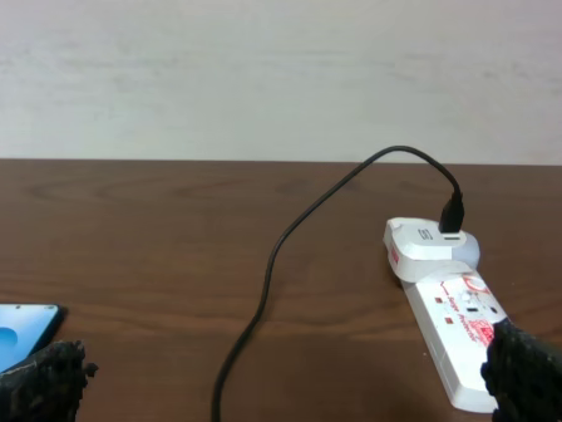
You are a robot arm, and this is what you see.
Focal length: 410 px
Query: How far should you strafe to line up with the phone (m)? Leave out the unit. Use signs: + is right.
Result: -0.21
Query: What forward distance along the gripper's axis separates the fingertips from the phone (m)? Leave out the unit.
Result: 0.18
